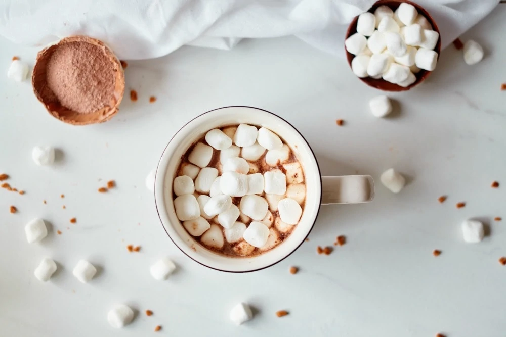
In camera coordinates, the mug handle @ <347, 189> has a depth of 39 centimeters.
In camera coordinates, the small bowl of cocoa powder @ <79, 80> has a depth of 44 centimeters.
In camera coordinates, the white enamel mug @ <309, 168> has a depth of 39 centimeters.
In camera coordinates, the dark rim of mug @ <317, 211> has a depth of 39 centimeters.
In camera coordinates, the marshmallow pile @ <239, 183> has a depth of 39 centimeters.
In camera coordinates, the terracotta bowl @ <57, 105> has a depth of 44 centimeters.
